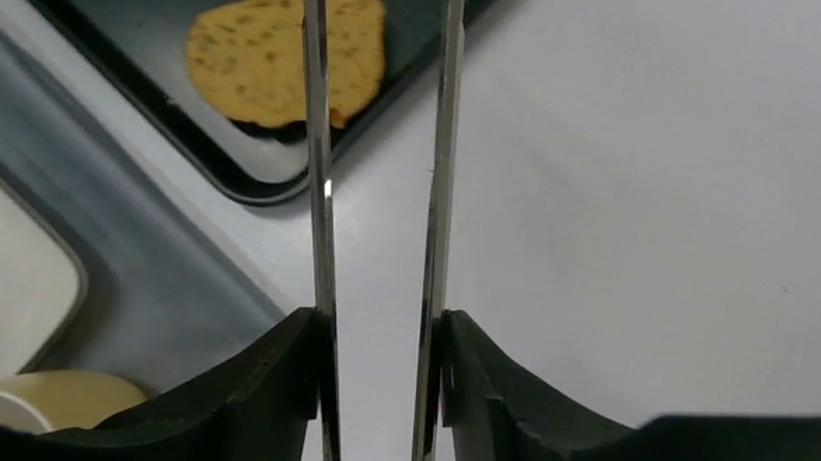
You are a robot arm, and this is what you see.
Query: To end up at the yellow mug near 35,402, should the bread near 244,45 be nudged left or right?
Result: left
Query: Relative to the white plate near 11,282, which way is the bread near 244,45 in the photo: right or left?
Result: right
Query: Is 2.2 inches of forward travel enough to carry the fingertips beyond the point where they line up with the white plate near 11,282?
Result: no
